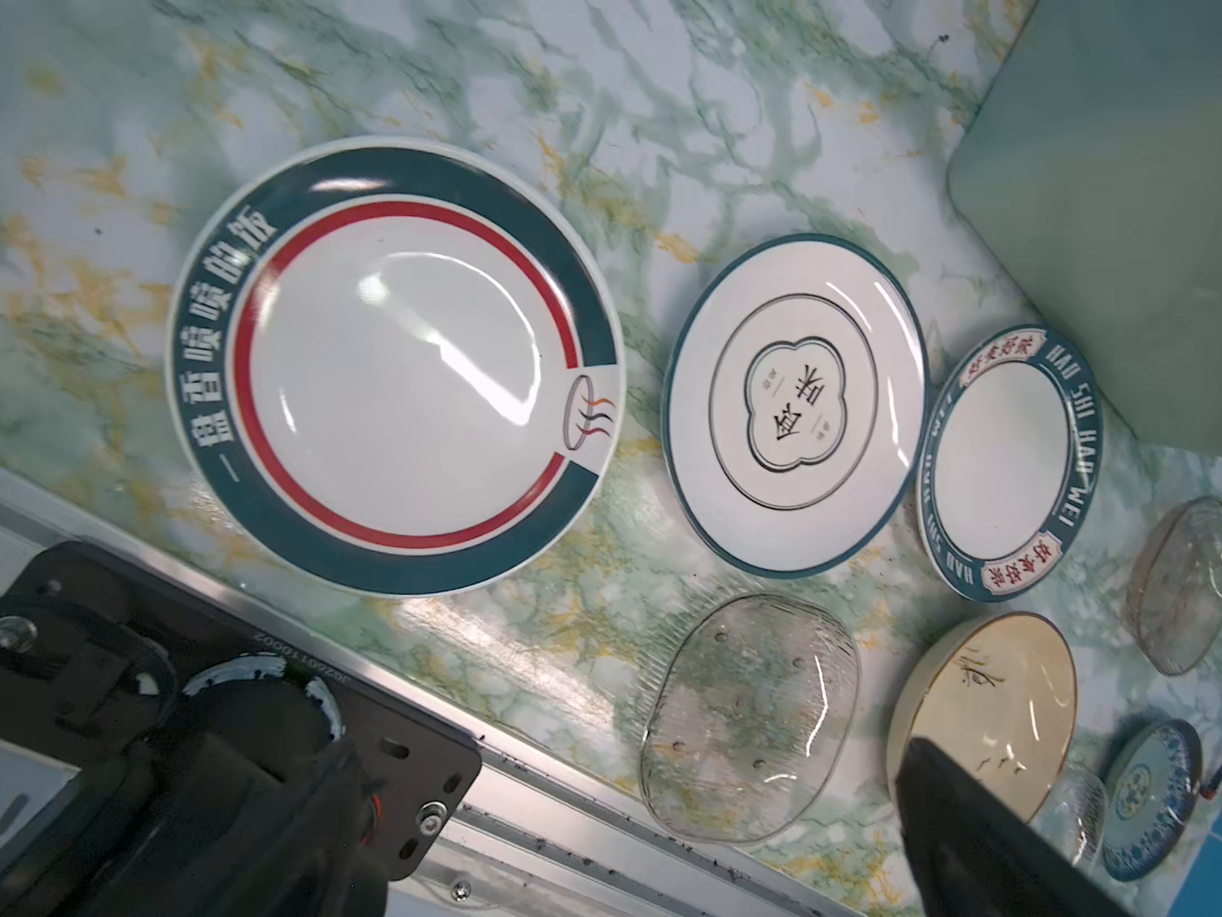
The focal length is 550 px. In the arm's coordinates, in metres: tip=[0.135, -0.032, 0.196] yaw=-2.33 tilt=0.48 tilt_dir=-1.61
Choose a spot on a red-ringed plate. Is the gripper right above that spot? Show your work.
Red-ringed plate: at (396, 363)
Spot straight below the gripper: (483, 509)
Offset right in the image ≈ -0.035 m
Offset up in the image ≈ 0.065 m
Image right, in the arm's axes = (cos(yaw), sin(yaw)) = (cos(-2.33), sin(-2.33)) = (-0.688, -0.725)
Image up, in the arm's axes = (-sin(yaw), cos(yaw)) = (0.725, -0.688)
Move = offset right · image right + offset up · image up = -0.035 · (-0.688, -0.725) + 0.065 · (0.725, -0.688) = (0.071, -0.019) m
New position = tip + move = (0.135, -0.032) + (0.071, -0.019) = (0.206, -0.051) m
Length of the move = √(0.071² + (-0.019)²) = 0.073 m
Lined up (within 0.02 m)? 0.073 ≥ 0.02, so no
